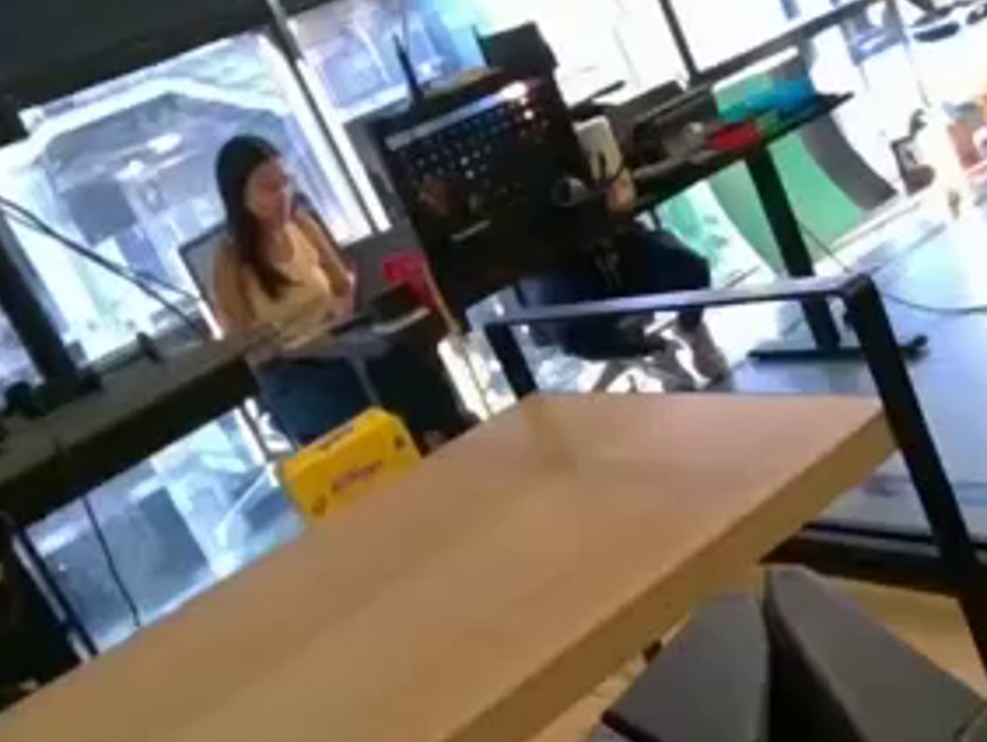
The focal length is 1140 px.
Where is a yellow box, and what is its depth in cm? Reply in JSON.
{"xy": [365, 453], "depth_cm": 65.7}
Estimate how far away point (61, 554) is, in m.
1.138
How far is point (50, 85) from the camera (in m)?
3.090
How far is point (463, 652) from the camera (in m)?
0.254
